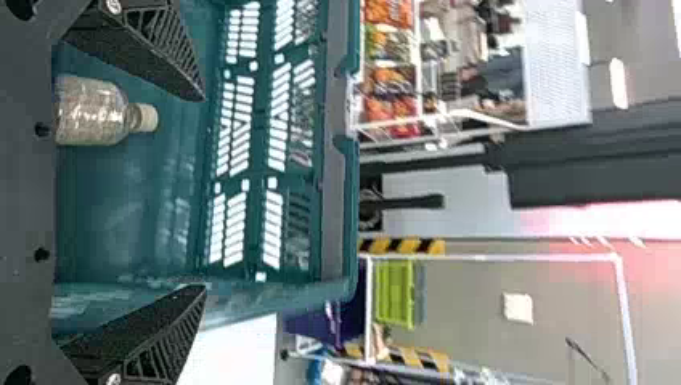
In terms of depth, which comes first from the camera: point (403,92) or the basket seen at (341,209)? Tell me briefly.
Closer: the basket seen at (341,209)
